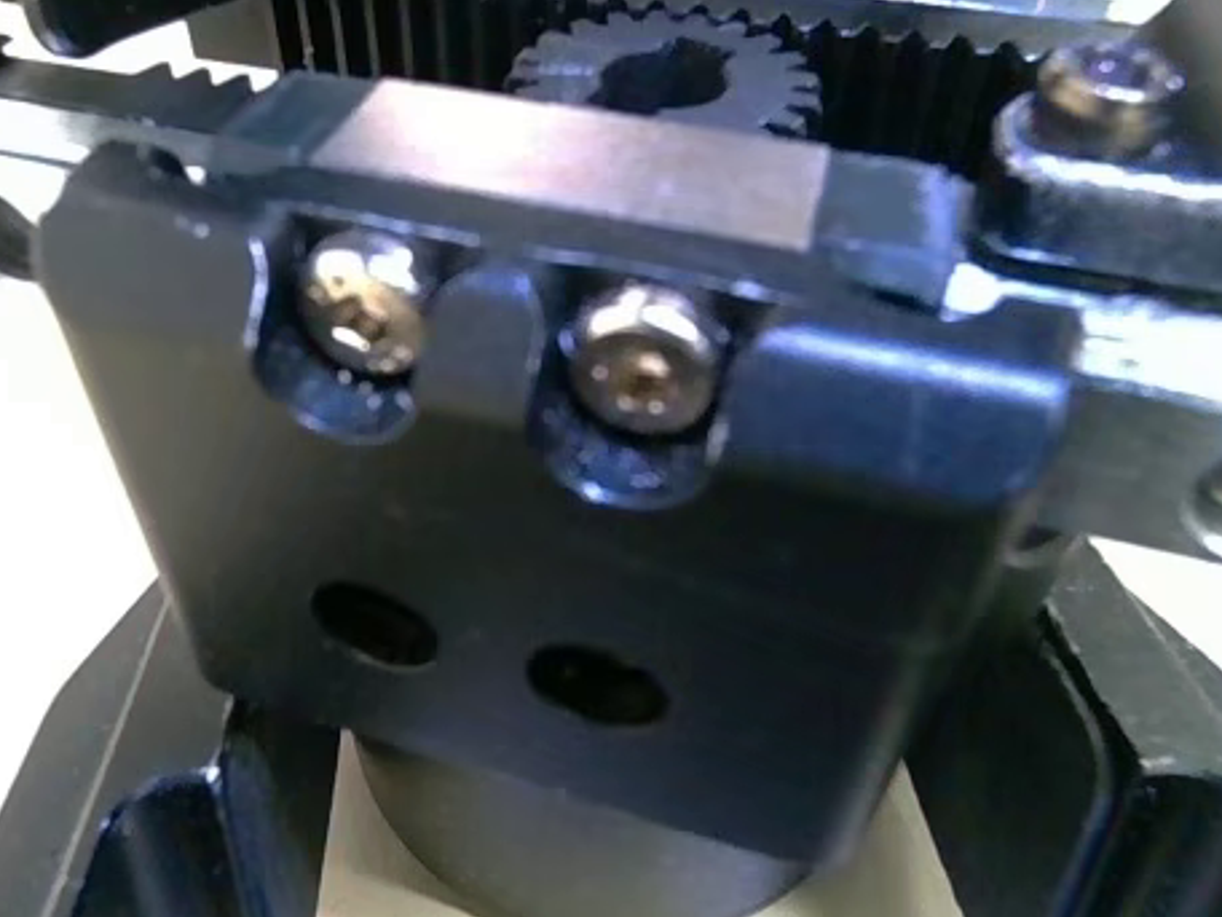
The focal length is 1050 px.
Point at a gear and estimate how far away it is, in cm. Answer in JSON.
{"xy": [663, 65], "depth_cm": 5.8}
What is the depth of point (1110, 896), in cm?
6.1
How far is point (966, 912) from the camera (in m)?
0.071
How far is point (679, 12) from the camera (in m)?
0.062
